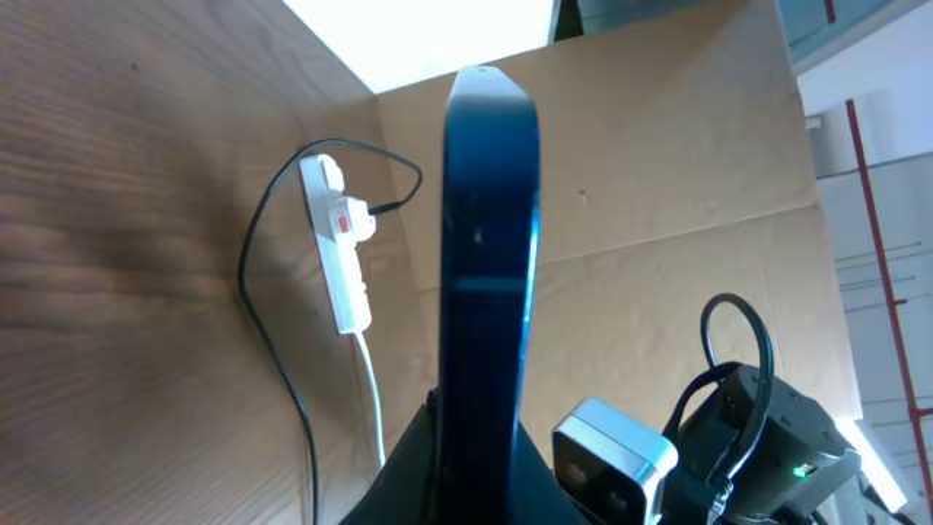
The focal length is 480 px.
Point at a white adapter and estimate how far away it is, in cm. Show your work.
Pixel: (341, 219)
Opposite edges: (327, 156), (368, 324)
Span in the image = √((368 − 327)² + (324 − 156)²) = 173 px
Physical span ≈ 20.2 cm
Depth = focal length × physical span / span in the image = 480 × 20.2 / 173 = 56.0 cm
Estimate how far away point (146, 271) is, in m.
0.284
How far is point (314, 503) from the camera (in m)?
0.412
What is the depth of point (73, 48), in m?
0.267
